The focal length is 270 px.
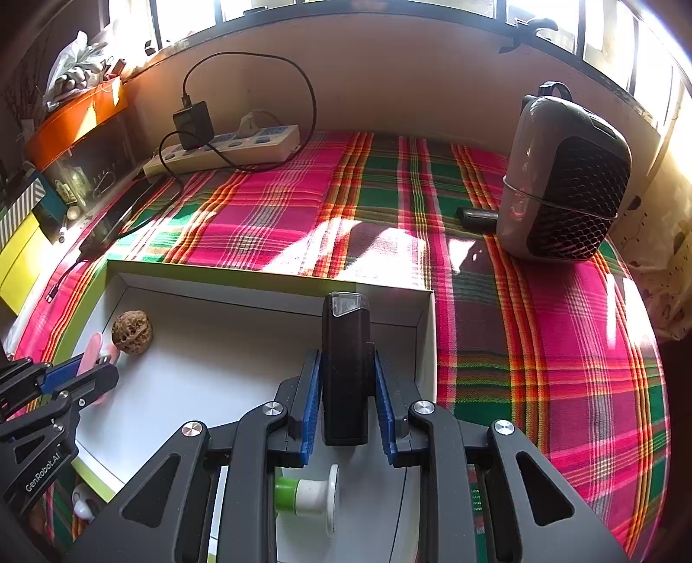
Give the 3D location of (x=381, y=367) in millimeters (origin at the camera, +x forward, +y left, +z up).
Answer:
(101, -15, -30)

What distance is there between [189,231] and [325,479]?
0.229m

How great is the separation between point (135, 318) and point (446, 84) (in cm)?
43.2

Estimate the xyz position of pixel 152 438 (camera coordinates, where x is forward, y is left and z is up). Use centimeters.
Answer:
(10.9, 11.3, -8.7)

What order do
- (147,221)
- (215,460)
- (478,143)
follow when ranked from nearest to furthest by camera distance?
(215,460) → (147,221) → (478,143)

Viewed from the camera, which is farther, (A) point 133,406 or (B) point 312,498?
(A) point 133,406

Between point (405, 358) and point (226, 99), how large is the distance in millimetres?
460

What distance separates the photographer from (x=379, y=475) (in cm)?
10.3

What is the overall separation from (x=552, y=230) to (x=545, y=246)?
16 mm

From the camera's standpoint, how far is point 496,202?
0.774 feet

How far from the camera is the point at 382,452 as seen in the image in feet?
0.361

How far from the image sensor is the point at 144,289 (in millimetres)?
175

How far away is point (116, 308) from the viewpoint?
0.165 meters

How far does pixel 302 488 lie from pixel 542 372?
0.150 m

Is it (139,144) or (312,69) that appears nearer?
(312,69)

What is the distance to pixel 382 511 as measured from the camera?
9.2 cm

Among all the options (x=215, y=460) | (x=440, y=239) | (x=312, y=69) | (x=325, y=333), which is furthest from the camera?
(x=312, y=69)

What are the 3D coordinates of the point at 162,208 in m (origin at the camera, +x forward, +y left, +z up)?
(0.251, 0.216, 0.098)

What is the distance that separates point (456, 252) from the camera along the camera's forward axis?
0.625 ft

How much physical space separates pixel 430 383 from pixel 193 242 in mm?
216

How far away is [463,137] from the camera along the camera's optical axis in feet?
1.064

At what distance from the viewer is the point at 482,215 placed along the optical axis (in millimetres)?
207
